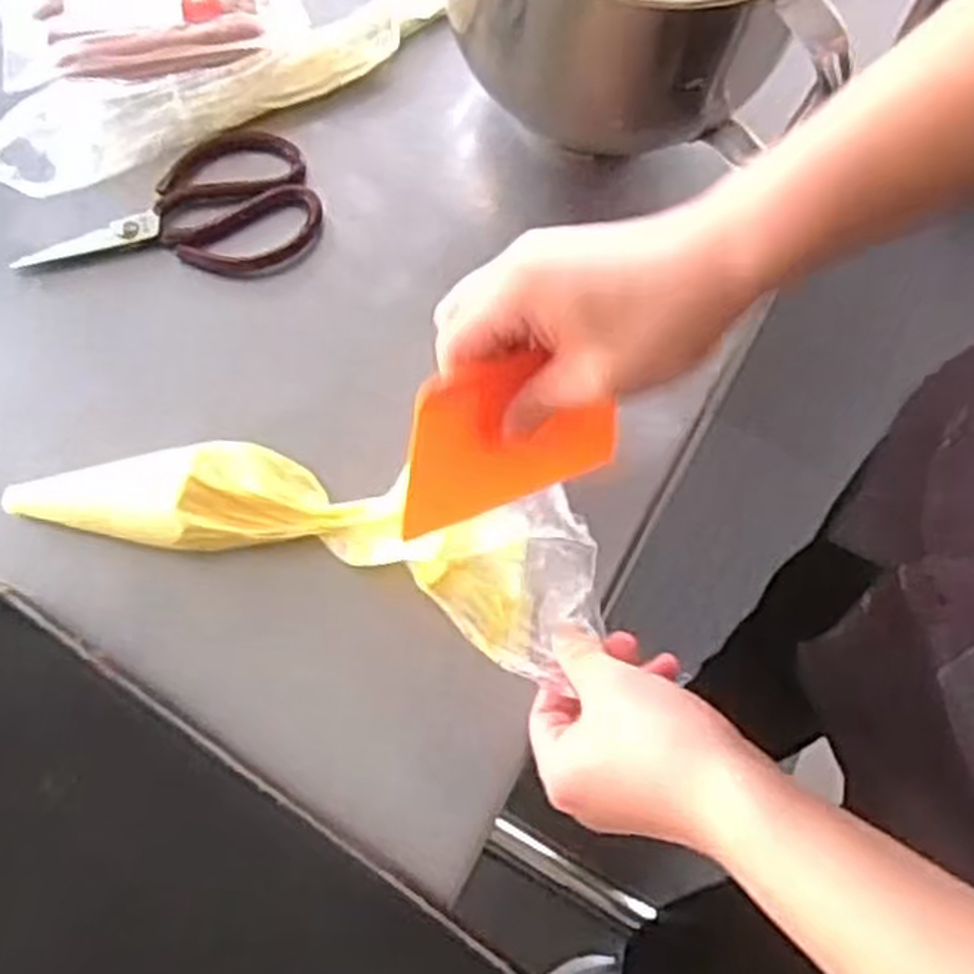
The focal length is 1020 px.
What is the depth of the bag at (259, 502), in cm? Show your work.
Endpoints: (63, 472), (595, 638)
Real size ≈ 31.3 cm
Size in the image = √((595 − 63)² + (638 − 472)²) = 557 px
Distance from the camera = focal length × real size ÷ size in the image = 1020 × 31.3 ÷ 557 = 57.3 cm
